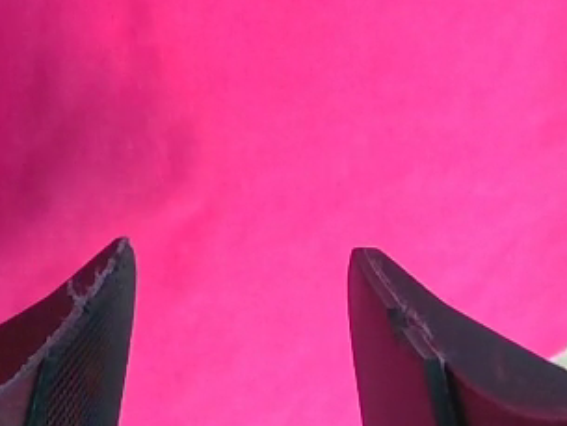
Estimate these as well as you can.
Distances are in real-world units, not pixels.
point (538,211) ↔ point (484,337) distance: 20.5 cm
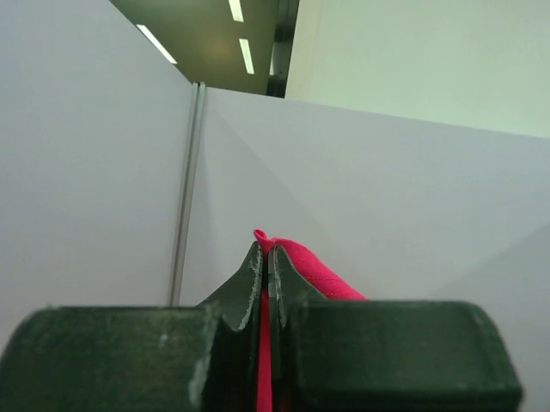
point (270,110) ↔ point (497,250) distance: 72.0 cm
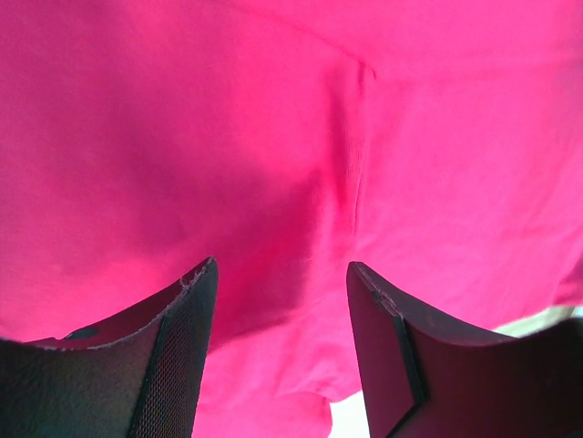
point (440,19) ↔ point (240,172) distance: 12.9 cm
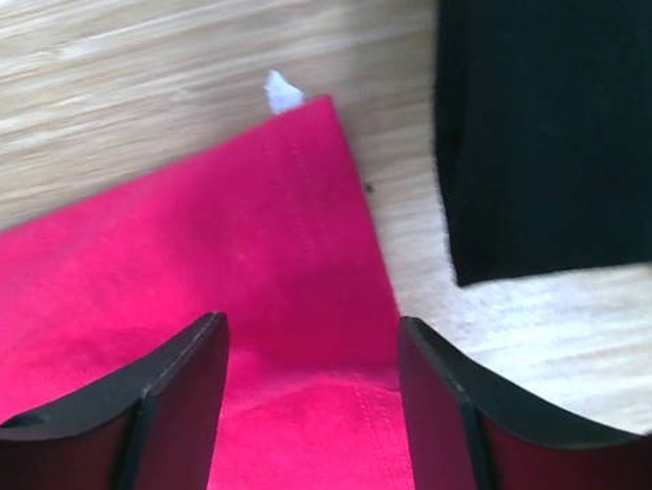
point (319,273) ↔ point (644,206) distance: 10.6 cm
